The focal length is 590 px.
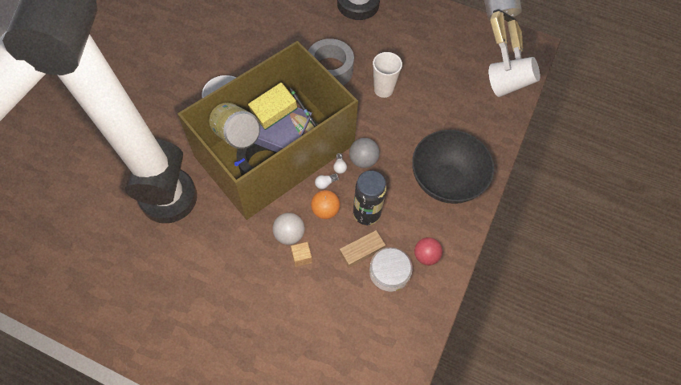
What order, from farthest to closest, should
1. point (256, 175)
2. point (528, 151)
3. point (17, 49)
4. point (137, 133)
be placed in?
point (528, 151) > point (256, 175) > point (137, 133) > point (17, 49)

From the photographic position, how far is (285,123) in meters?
1.27

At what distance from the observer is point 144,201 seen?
3.833 ft

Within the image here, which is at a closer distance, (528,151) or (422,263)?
(422,263)

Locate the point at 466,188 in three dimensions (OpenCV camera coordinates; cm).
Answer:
(27.7, -0.8, 128.4)

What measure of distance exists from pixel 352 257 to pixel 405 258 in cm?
10.8

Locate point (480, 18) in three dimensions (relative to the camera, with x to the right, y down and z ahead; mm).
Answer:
(362, -450, 1518)

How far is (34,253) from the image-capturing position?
1.20 meters

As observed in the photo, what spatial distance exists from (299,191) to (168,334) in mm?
397

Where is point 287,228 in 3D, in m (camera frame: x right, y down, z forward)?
(-0.107, 0.071, 1.171)

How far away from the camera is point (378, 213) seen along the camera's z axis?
1.21 m

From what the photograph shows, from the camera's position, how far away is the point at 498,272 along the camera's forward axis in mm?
2168

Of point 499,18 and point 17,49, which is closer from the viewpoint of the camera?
point 17,49

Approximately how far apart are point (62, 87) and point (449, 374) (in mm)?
1479

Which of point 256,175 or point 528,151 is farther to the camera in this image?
point 528,151

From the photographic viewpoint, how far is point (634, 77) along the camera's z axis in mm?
2592

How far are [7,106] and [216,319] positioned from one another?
536 mm

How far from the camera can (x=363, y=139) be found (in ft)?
4.17

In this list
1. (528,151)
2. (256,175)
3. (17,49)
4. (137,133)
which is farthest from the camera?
(528,151)

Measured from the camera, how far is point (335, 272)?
1.20m

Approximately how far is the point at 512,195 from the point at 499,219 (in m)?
0.12

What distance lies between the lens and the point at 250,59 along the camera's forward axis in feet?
4.72

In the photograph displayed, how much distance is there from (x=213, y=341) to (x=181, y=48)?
0.73 metres
